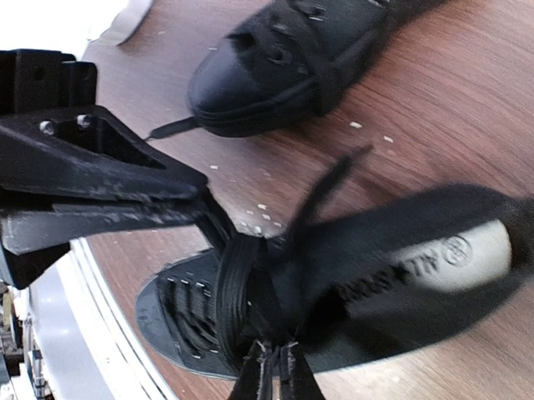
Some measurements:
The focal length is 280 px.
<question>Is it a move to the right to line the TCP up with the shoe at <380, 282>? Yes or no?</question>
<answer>yes</answer>
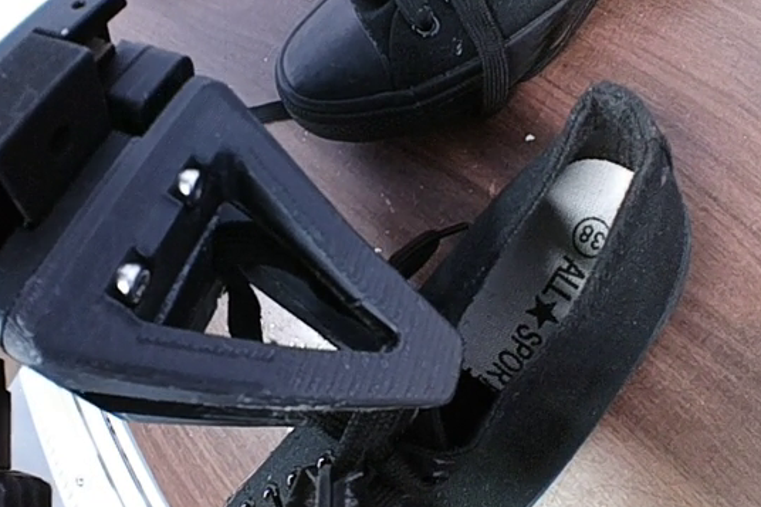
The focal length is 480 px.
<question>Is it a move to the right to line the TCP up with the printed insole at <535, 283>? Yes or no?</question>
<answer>yes</answer>
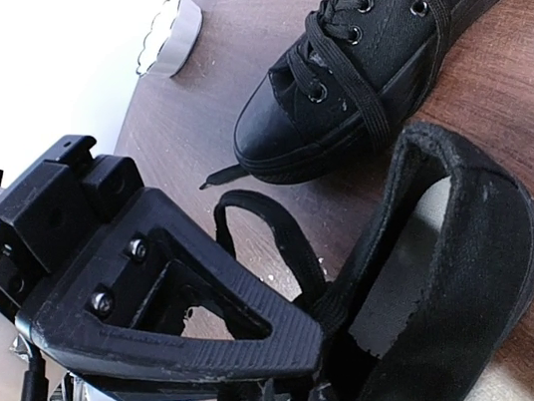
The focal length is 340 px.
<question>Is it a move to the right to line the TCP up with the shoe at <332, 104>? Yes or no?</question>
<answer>yes</answer>
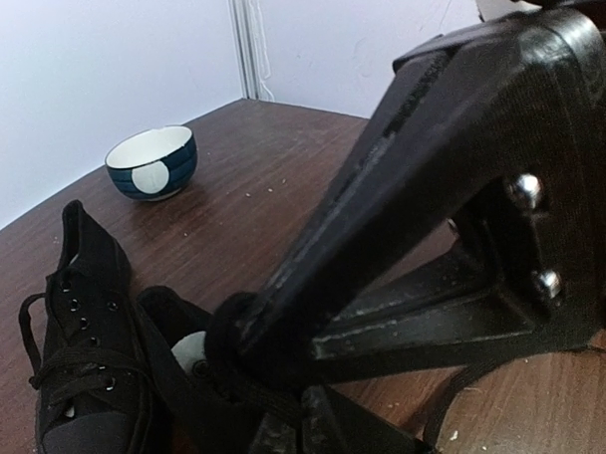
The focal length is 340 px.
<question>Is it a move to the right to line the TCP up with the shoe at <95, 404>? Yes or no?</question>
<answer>no</answer>
